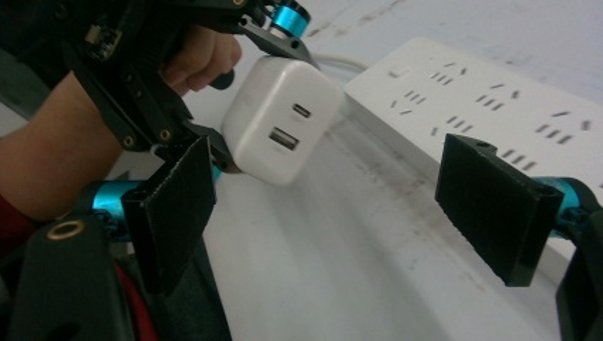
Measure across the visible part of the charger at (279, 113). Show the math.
Actual size ≈ 5.3 cm
Opposite edges: (243, 169), (311, 66)
Apparent size = √((311 - 243)² + (169 - 66)²) = 123 px
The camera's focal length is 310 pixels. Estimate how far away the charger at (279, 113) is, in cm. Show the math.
Depth = focal length × actual size / apparent size = 310 × 5.3 / 123 = 13.4 cm
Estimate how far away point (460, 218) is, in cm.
10.1
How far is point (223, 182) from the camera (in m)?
0.301
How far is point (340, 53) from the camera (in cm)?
35.9
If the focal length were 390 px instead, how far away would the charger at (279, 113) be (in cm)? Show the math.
Depth = focal length × actual size / apparent size = 390 × 5.3 / 123 = 16.8 cm
